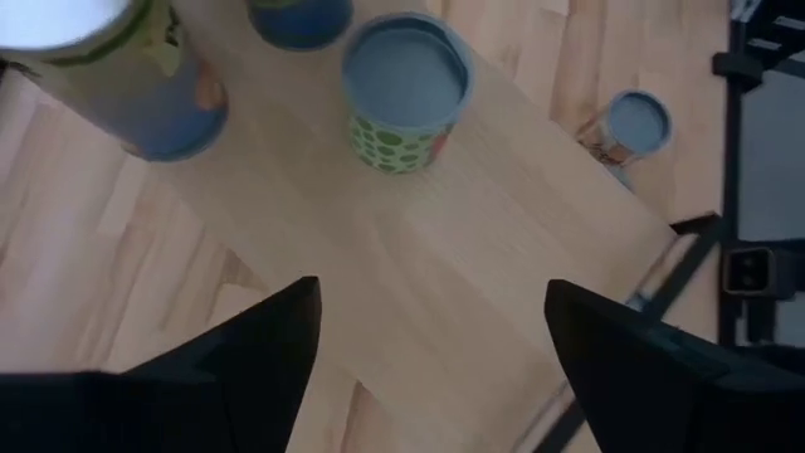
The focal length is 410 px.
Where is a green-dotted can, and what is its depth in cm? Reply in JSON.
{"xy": [406, 58], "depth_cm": 20.0}
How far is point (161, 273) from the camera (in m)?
0.352
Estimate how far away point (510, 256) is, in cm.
23.9
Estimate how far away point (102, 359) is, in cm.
33.3
